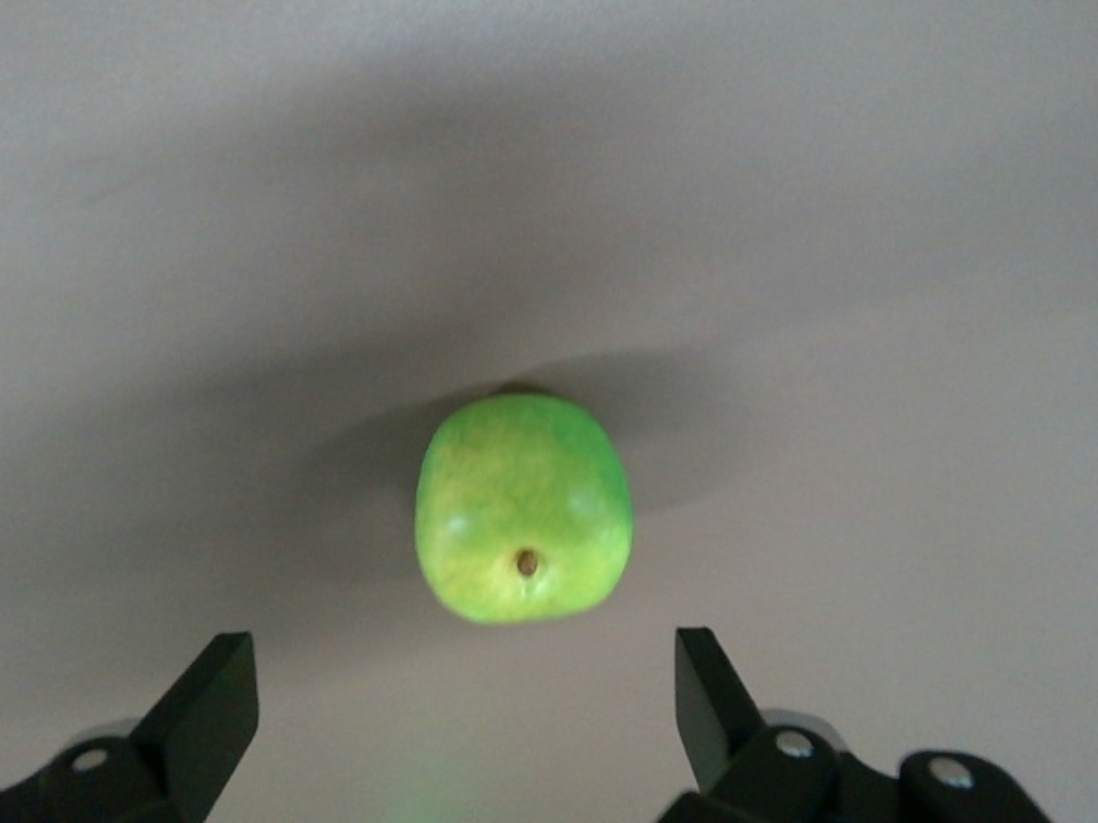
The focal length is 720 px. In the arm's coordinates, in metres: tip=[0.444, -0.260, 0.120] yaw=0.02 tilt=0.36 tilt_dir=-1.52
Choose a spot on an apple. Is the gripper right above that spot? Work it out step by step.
Apple: at (522, 510)
Spot straight below the gripper: (474, 436)
Offset right in the picture ≈ 0.016 m
Offset up in the picture ≈ -0.015 m
Picture right, in the arm's axes = (cos(yaw), sin(yaw)) = (cos(0.02), sin(0.02)) = (1.000, 0.020)
Picture up, in the arm's axes = (-sin(yaw), cos(yaw)) = (-0.020, 1.000)
Move = offset right × picture right + offset up × picture up = 0.016 × (1.000, 0.020) + (-0.015) × (-0.020, 1.000) = (0.016, -0.015) m
Goal = tip + move = (0.444, -0.260) + (0.016, -0.015) = (0.460, -0.275) m
Distance to move = √(0.016² + (-0.015)²) = 0.022 m
Lined up (within 0.02 m)? 0.022 ≥ 0.02, so no
